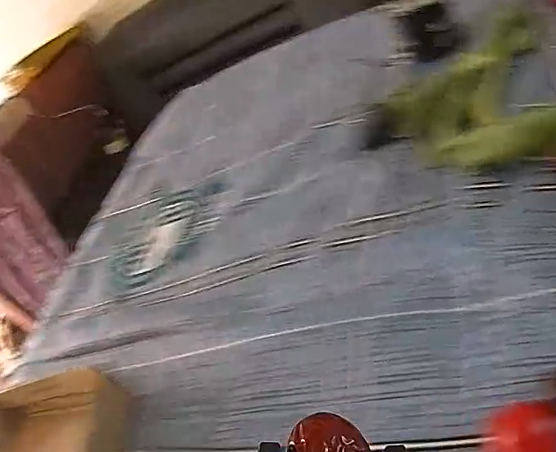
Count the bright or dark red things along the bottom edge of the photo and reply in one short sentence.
There are two red things along the bottom edge.
Please tell me whether the spot at pixel column 477, row 343 or the spot at pixel column 464, row 37 is farther from the camera. Format: JSON
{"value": "spot at pixel column 464, row 37"}
What's the camera's distance to the spot at column 527, row 441 (inches)? Format: JSON
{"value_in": 6}
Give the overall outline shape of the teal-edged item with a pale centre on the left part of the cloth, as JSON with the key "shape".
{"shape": "oval"}
What's the range from the camera to the spot at pixel column 284, row 23 (inches)? Format: JSON
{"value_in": 51}
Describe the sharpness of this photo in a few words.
Blurry, with strong motion blur
